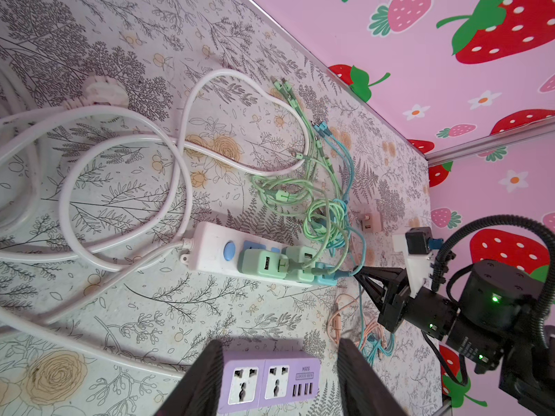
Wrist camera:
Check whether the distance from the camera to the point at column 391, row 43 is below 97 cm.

yes

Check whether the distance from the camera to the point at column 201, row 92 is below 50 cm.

yes

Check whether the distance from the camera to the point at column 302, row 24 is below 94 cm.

yes

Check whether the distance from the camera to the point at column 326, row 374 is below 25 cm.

no

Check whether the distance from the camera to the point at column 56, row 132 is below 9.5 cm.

no

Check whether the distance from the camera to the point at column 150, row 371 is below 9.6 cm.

no

